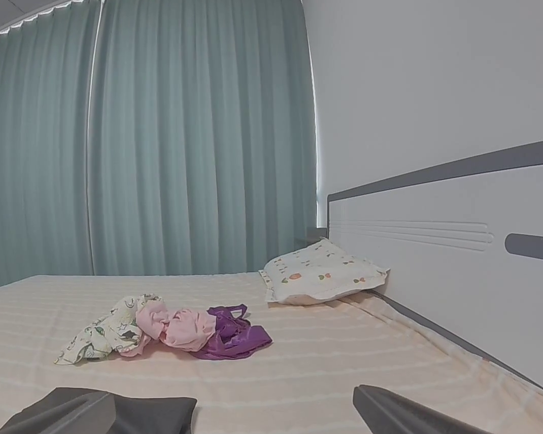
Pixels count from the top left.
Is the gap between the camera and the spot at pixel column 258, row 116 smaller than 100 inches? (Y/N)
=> Y
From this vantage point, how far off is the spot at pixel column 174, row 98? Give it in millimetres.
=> About 1827 millimetres from the camera.
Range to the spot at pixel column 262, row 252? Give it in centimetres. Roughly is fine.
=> Depth: 192 centimetres.
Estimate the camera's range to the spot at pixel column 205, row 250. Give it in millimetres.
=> 1842 millimetres or so.
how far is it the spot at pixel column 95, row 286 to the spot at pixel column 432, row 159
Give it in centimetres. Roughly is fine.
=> Estimated: 152 centimetres.
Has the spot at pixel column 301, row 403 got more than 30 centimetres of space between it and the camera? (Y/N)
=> Y
